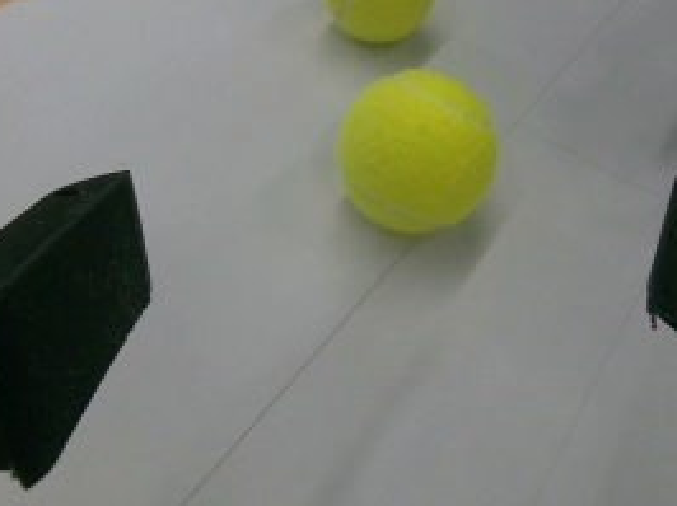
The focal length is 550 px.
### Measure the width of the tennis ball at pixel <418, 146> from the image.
Roughly 6.1 centimeters.

